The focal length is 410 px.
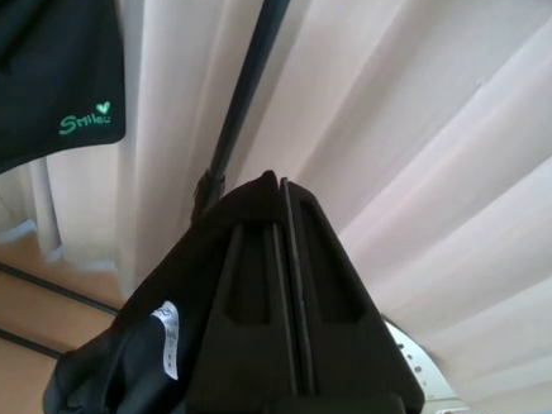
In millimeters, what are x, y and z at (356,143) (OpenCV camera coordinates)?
(131, -104, 687)

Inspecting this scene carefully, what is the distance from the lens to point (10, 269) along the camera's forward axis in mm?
1162

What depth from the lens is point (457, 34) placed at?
51.8 cm

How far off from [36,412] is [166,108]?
2.834ft

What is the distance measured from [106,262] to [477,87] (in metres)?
1.12

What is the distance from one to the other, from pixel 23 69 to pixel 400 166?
558mm

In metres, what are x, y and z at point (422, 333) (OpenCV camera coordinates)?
(0.371, 0.323, 1.069)

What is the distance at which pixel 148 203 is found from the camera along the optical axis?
87.1cm

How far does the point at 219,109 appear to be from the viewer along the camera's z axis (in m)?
0.70

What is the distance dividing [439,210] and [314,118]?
27.2 centimetres

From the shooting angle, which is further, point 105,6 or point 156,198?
point 156,198

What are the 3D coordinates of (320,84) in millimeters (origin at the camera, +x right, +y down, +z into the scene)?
(66, -182, 619)

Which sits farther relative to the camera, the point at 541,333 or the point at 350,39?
the point at 541,333

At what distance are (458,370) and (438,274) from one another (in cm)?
43.9

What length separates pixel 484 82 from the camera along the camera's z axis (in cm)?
53.4

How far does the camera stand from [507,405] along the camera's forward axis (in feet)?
3.87

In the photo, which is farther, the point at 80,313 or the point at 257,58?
the point at 80,313

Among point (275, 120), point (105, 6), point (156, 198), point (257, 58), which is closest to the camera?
point (257, 58)

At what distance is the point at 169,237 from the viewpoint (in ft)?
3.44

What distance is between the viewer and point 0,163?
627 mm

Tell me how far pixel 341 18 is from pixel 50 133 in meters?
0.48

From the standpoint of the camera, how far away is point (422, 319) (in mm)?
1019

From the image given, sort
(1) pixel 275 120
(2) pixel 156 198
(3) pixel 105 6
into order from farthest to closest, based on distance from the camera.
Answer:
(2) pixel 156 198 > (1) pixel 275 120 > (3) pixel 105 6
